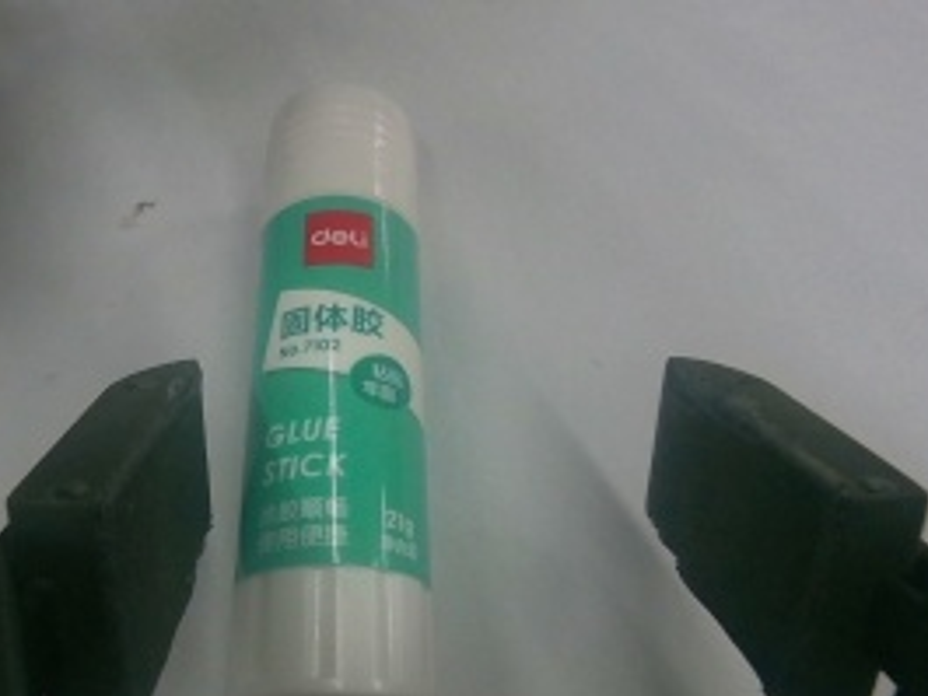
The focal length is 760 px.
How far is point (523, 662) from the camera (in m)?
0.104
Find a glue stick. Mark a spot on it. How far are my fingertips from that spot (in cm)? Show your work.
Where the fingertips would meet: at (437, 463), depth ≈ 11.2 cm
Glue stick: at (334, 659), depth ≈ 8.2 cm
Forward = object depth - fingertip depth = 8.2 - 11.2 = -3.0 cm
Right of the fingertips ≈ -1.3 cm
Down from the fingertips ≈ 1.9 cm
Total distance = √(forward² + right² + down²) = √((-3.0)² + (-1.3)² + 1.9²) = 3.8 cm
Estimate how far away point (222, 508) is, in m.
0.100
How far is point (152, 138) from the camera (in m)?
0.155
